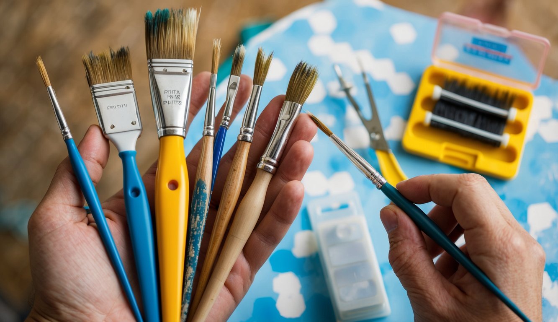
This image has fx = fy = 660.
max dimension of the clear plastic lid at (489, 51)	88 mm
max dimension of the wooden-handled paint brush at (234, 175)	168 mm
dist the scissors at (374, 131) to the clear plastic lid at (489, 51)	120 mm
